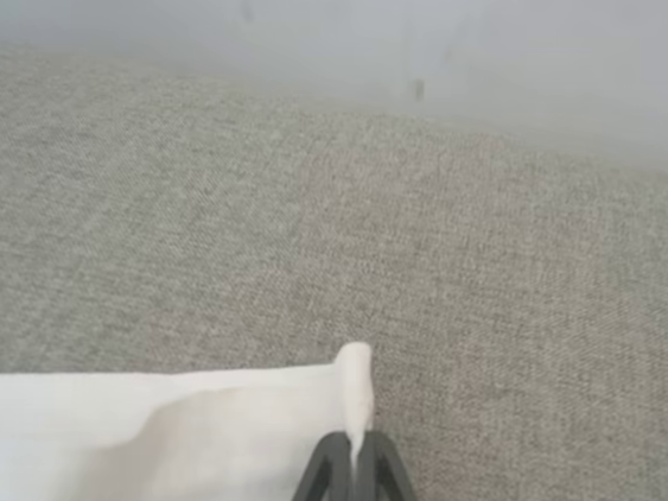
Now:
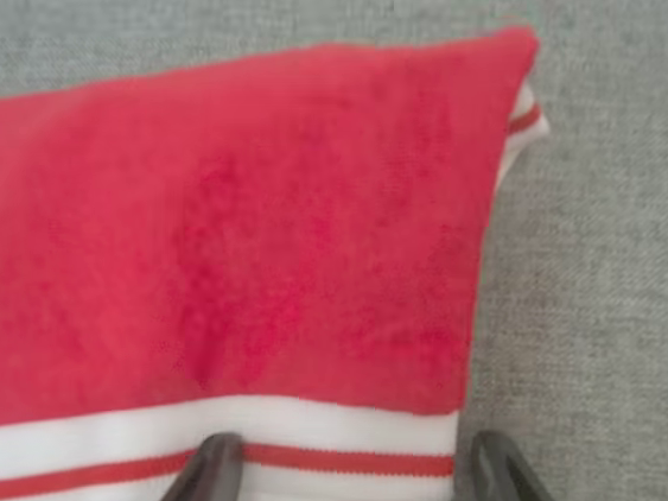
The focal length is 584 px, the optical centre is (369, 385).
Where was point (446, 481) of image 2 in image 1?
moved
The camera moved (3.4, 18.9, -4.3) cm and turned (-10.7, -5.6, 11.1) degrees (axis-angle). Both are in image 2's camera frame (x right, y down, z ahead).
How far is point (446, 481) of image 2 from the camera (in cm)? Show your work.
In image 1: it moved, so can't triangulate
Estimated depth ≈ 9.4 cm
